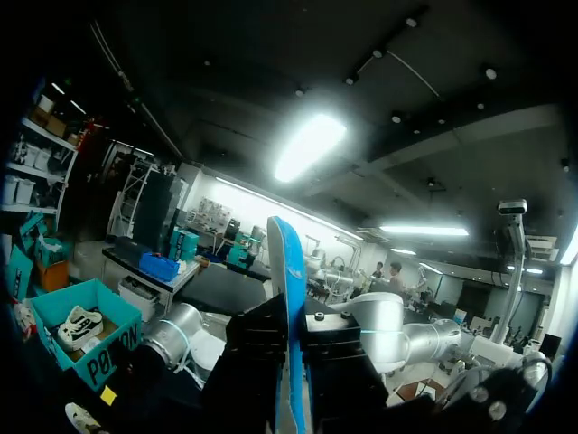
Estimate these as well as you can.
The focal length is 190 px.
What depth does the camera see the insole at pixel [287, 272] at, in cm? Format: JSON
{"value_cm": 9.9}
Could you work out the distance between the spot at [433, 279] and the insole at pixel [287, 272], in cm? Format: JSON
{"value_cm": 603.3}
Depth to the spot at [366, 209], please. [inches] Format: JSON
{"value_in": 161.4}
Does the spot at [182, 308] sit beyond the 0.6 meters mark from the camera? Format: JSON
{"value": false}
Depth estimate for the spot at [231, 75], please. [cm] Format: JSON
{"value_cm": 158.3}
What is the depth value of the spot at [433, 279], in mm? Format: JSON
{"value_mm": 4307}
